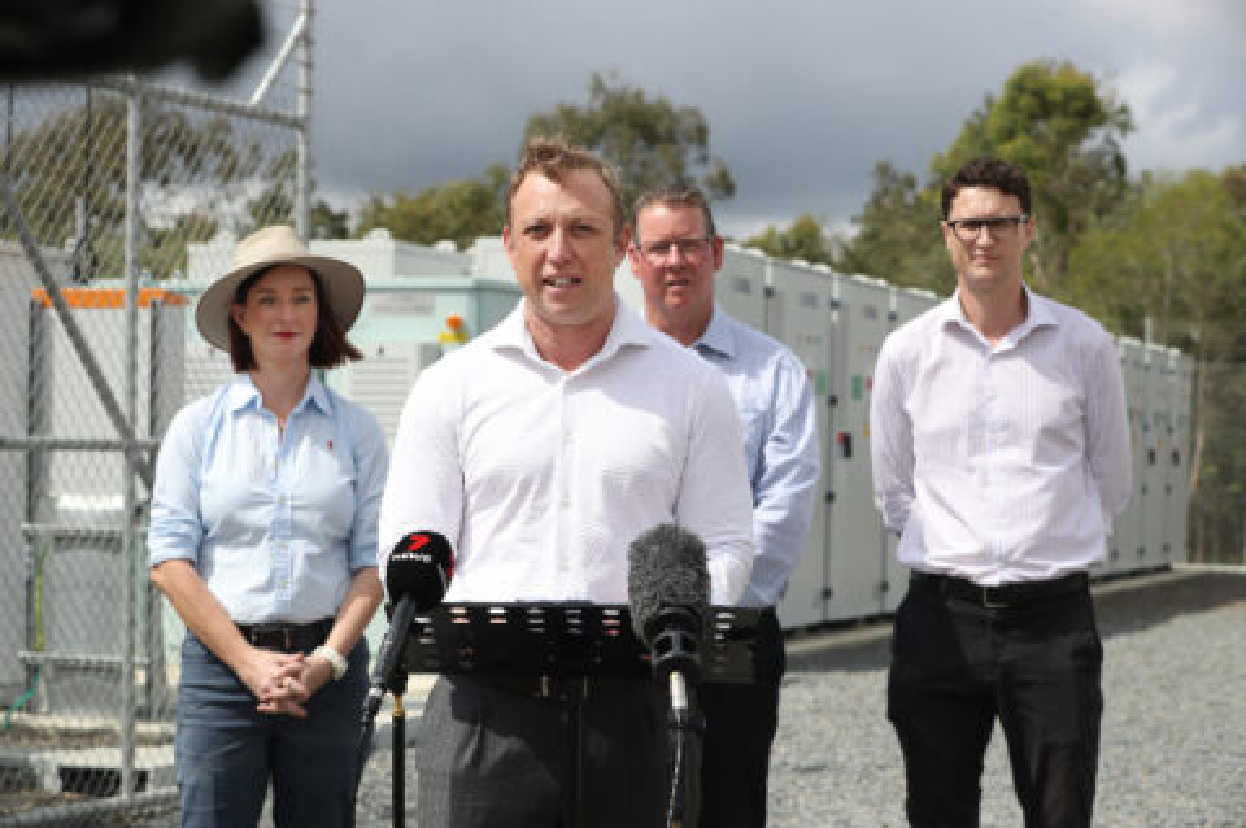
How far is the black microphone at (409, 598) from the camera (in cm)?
256.8
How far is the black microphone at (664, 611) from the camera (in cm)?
240.0
